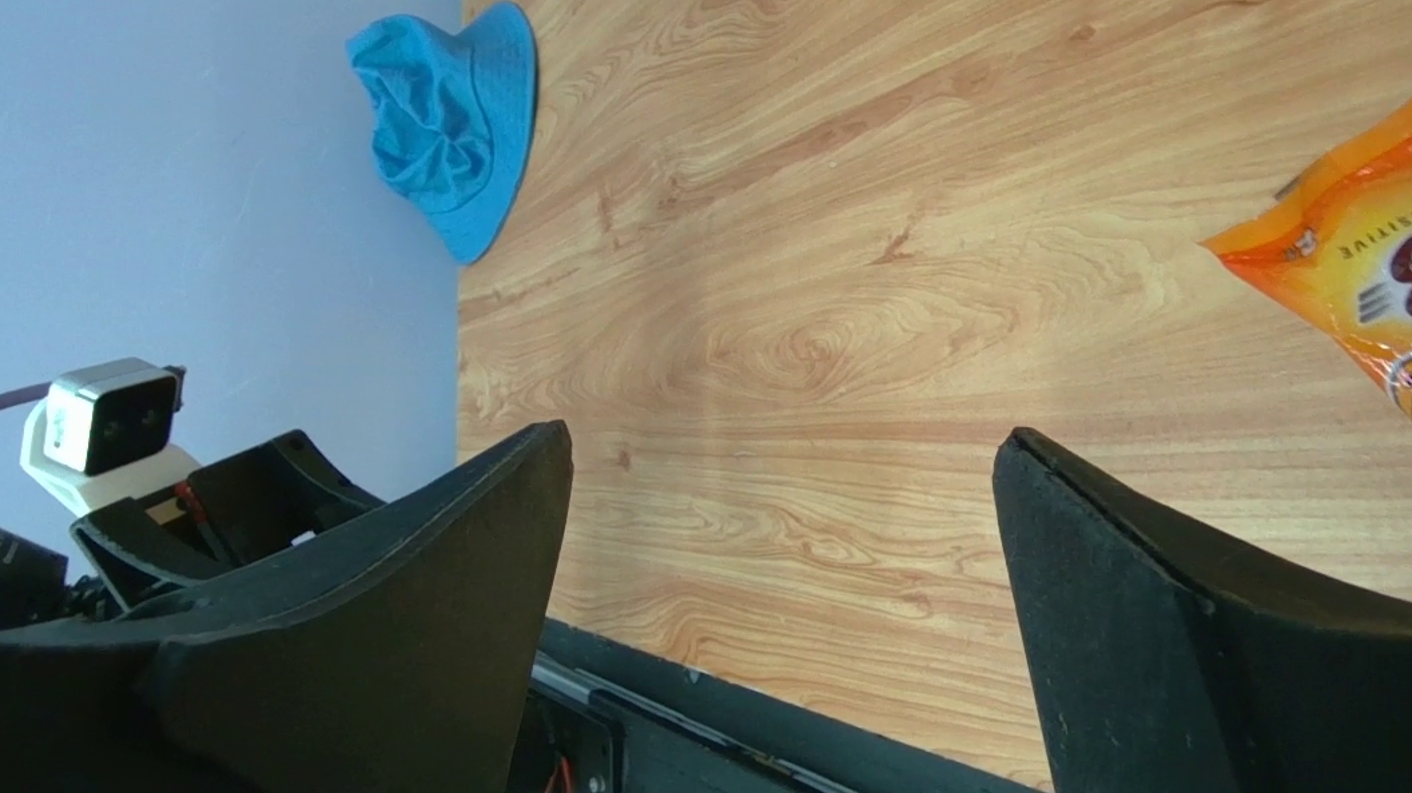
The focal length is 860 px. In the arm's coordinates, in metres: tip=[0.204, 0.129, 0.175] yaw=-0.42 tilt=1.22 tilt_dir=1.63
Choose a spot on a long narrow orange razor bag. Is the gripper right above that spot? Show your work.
Long narrow orange razor bag: at (1411, 248)
Going straight down, the gripper lands at: (1230, 434)
Error right in the picture ≈ 0.060 m
Error up in the picture ≈ 0.039 m
Picture right, in the arm's axes = (cos(yaw), sin(yaw)) = (cos(-0.42), sin(-0.42)) = (0.913, -0.408)
Picture up, in the arm's axes = (-sin(yaw), cos(yaw)) = (0.408, 0.913)
Move = error right * picture right + error up * picture up = 0.060 * (0.913, -0.408) + 0.039 * (0.408, 0.913) = (0.071, 0.011) m
New position = tip + move = (0.204, 0.129) + (0.071, 0.011) = (0.275, 0.140) m
Distance to move = sqrt(0.071^2 + 0.011^2) = 0.072 m
Lined up (within 0.02 m)? 0.072 >= 0.02, so no
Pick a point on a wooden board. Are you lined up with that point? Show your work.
Wooden board: at (925, 99)
Going straight down, the gripper lands at: (1230, 434)
Error right in the picture ≈ -0.115 m
Error up in the picture ≈ 0.137 m
Picture right, in the arm's axes = (cos(yaw), sin(yaw)) = (cos(-0.42), sin(-0.42)) = (0.913, -0.408)
Picture up, in the arm's axes = (-sin(yaw), cos(yaw)) = (0.408, 0.913)
Move = error right * picture right + error up * picture up = -0.115 * (0.913, -0.408) + 0.137 * (0.408, 0.913) = (-0.049, 0.172) m
New position = tip + move = (0.204, 0.129) + (-0.049, 0.172) = (0.155, 0.301) m
Distance to move = sqrt((-0.049)^2 + 0.172^2) = 0.179 m
Lined up (within 0.02 m)? 0.179 >= 0.02, so no
